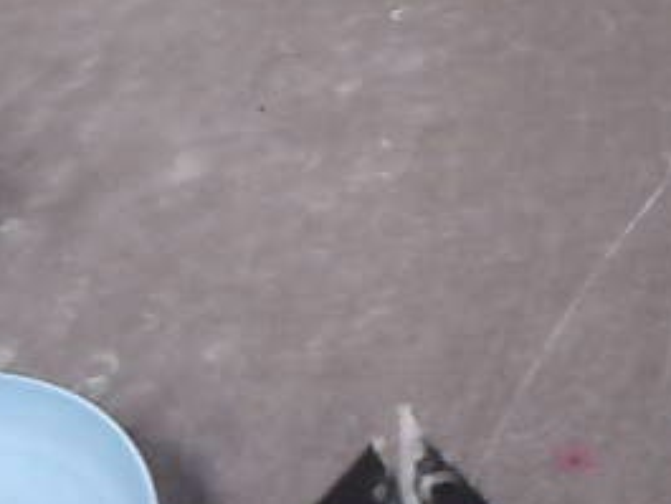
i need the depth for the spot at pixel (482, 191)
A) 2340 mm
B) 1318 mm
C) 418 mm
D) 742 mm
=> C) 418 mm
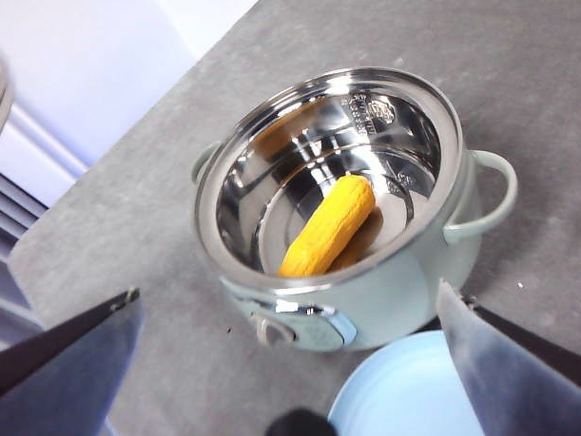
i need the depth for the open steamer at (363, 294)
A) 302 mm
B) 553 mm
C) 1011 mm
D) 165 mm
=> A) 302 mm
